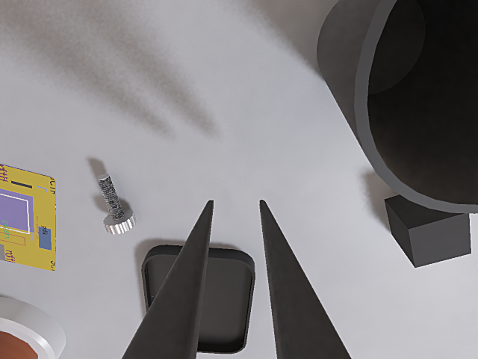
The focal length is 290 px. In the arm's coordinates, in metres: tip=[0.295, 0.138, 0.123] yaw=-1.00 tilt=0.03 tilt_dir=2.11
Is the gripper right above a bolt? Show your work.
Bolt: pixel (117, 215)
Spot straight below the gripper: (238, 170)
Offset right in the image ≈ -0.076 m
Offset up in the image ≈ -0.027 m
Image right, in the arm's axes = (cos(yaw), sin(yaw)) = (cos(-1.00), sin(-1.00)) = (0.540, -0.841)
Image up, in the arm's axes = (-sin(yaw), cos(yaw)) = (0.841, 0.540)
Move = offset right × image right + offset up × image up = -0.076 × (0.540, -0.841) + (-0.027) × (0.841, 0.540) = (-0.064, 0.049) m
Goal = tip + move = (0.295, 0.138) + (-0.064, 0.049) = (0.231, 0.187) m
Length of the move = √((-0.064)² + 0.049²) = 0.081 m
Lined up (within 0.02 m)? 0.081 ≥ 0.02, so no
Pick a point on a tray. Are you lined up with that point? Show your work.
Tray: pixel (217, 296)
Spot straight below the gripper: (238, 170)
Offset right in the image ≈ -0.016 m
Offset up in the image ≈ -0.111 m
Image right, in the arm's axes = (cos(yaw), sin(yaw)) = (cos(-1.00), sin(-1.00)) = (0.540, -0.841)
Image up, in the arm's axes = (-sin(yaw), cos(yaw)) = (0.841, 0.540)
Move = offset right × image right + offset up × image up = -0.016 × (0.540, -0.841) + (-0.111) × (0.841, 0.540) = (-0.102, -0.046) m
Goal = tip + move = (0.295, 0.138) + (-0.102, -0.046) = (0.193, 0.092) m
Length of the move = √((-0.102)² + (-0.046)²) = 0.112 m
Lined up (within 0.02 m)? 0.112 ≥ 0.02, so no
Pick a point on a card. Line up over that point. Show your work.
Card: pixel (28, 218)
Spot straight below the gripper: (238, 170)
Offset right in the image ≈ -0.145 m
Offset up in the image ≈ -0.039 m
Image right, in the arm's axes = (cos(yaw), sin(yaw)) = (cos(-1.00), sin(-1.00)) = (0.540, -0.841)
Image up, in the arm's axes = (-sin(yaw), cos(yaw)) = (0.841, 0.540)
Move = offset right × image right + offset up × image up = -0.145 × (0.540, -0.841) + (-0.039) × (0.841, 0.540) = (-0.111, 0.101) m
Goal = tip + move = (0.295, 0.138) + (-0.111, 0.101) = (0.184, 0.239) m
Length of the move = √((-0.111)² + 0.101²) = 0.150 m
Lined up to begin with (within 0.02 m)? 0.150 ≥ 0.02, so no
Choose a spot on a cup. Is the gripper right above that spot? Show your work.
Cup: pixel (409, 93)
Spot straight below the gripper: (238, 170)
Offset right in the image ≈ 0.083 m
Offset up in the image ≈ 0.051 m
Image right, in the arm's axes = (cos(yaw), sin(yaw)) = (cos(-1.00), sin(-1.00)) = (0.540, -0.841)
Image up, in the arm's axes = (-sin(yaw), cos(yaw)) = (0.841, 0.540)
Move = offset right × image right + offset up × image up = 0.083 × (0.540, -0.841) + 0.051 × (0.841, 0.540) = (0.088, -0.042) m
Goal = tip + move = (0.295, 0.138) + (0.088, -0.042) = (0.383, 0.096) m
Length of the move = √(0.088² + (-0.042)²) = 0.098 m
Lined up (within 0.02 m)? 0.098 ≥ 0.02, so no
